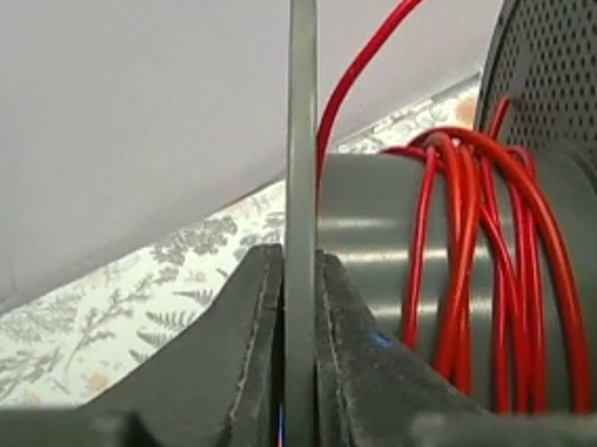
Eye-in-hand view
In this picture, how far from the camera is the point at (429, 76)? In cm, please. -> 82.7
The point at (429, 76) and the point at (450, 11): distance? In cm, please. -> 7.5
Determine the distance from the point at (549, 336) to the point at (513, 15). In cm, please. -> 9.7
